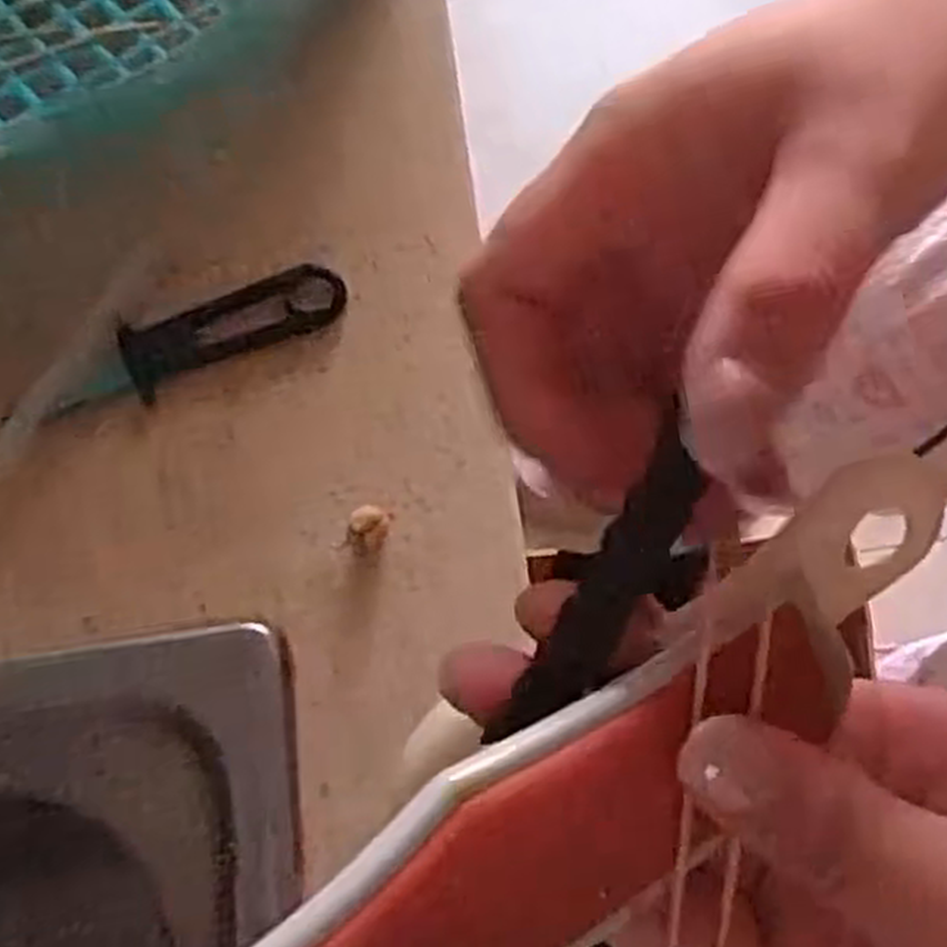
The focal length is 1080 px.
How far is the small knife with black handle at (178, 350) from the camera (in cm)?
35.4
